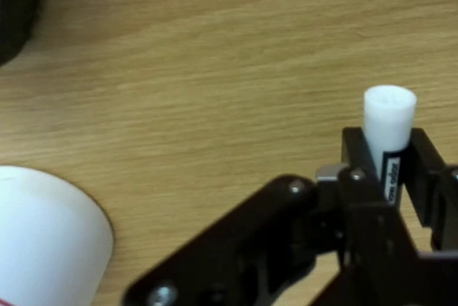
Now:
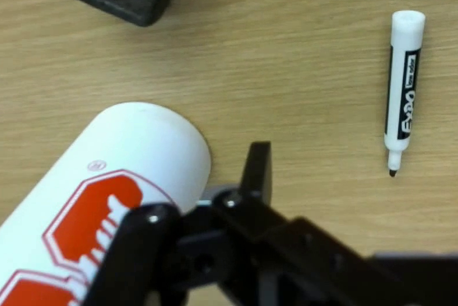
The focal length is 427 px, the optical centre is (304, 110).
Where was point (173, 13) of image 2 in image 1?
[40, 48]
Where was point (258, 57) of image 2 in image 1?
[166, 104]
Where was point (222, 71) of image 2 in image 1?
[117, 123]
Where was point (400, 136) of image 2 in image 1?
hidden
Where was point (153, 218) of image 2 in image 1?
on the gripper
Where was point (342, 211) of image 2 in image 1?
hidden
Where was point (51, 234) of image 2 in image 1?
out of view
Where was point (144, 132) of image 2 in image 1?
[3, 212]
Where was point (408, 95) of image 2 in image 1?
moved
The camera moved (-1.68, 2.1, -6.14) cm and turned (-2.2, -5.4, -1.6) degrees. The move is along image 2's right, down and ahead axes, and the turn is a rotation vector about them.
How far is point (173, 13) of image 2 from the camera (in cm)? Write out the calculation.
Same point in image 1: (40, 48)
Lens distortion: small
Without the rotation = (40, 48) rotated by (2.2, 5.4, 1.6) degrees = (93, 28)
Disparity in x = 93 - 173 = -80 px
Pixels from centre = 93 - 304 = -211 px
Depth = (focal length × move right - pixels from centre × move ahead) / disparity = (427 × (-1.68) - (-211) × (-6.14)) / (-80) = (-717.36 - 1295.54) / (-80) = -2012.9 / (-80) = 25.2 cm
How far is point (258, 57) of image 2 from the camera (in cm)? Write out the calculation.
Same point in image 1: (166, 104)
Lens distortion: small
Without the rotation = (166, 104) rotated by (2.2, 5.4, 1.6) degrees = (210, 85)
Disparity in x = 210 - 258 = -48 px
Pixels from centre = 210 - 304 = -94 px
Depth = (focal length × move right - pixels from centre × move ahead) / disparity = (427 × (-1.68) - (-94) × (-6.14)) / (-48) = (-717.36 - 577.16) / (-48) = -1294.52 / (-48) = 27.0 cm
